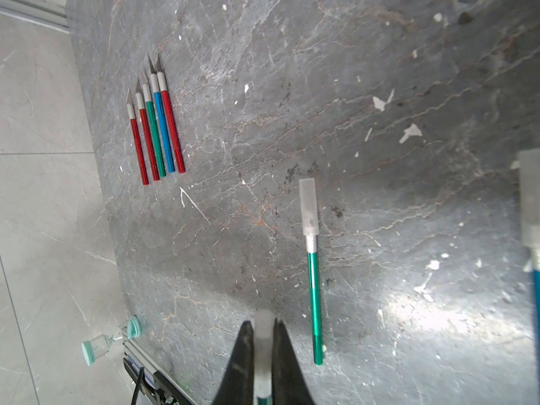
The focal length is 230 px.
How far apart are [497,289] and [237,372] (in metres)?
0.138

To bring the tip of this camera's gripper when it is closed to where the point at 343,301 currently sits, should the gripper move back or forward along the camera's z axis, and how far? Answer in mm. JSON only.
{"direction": "forward", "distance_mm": 81}

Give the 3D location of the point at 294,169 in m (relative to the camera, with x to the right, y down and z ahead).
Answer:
(0.019, -0.025, 0.184)

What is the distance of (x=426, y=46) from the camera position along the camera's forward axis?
4.78 inches

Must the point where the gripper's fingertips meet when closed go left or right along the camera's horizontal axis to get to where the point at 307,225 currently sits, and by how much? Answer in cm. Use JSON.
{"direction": "right", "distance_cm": 3.0}

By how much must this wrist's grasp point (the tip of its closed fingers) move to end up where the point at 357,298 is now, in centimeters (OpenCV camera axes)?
(6.6, 1.6, 7.3)

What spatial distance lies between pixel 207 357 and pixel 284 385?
0.323m

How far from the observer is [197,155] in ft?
0.854

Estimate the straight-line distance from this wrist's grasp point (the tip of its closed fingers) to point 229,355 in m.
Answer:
0.240

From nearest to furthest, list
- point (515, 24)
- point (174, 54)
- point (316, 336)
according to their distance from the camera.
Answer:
point (515, 24) → point (316, 336) → point (174, 54)

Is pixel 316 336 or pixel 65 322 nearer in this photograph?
pixel 316 336

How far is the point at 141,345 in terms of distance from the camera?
50.7cm

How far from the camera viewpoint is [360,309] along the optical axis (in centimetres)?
16.9

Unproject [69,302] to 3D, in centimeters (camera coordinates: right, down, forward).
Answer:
(-47.9, 22.2, 52.9)

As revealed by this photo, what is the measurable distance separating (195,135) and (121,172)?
0.251m

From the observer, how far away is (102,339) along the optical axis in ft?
1.535

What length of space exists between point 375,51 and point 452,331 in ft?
0.525

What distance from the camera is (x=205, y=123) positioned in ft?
0.795

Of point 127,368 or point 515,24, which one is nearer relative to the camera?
point 515,24

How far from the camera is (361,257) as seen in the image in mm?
162

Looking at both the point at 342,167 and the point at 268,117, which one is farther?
the point at 268,117

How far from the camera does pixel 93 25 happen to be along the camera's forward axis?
383mm

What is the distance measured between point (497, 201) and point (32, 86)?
2.517 feet

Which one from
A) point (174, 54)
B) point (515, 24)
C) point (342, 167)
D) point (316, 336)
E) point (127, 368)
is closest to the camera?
point (515, 24)

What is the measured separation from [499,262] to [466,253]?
0.013 m

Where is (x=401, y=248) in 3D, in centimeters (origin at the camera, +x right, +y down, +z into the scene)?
(8.3, 2.7, 14.5)

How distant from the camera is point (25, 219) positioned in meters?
0.474
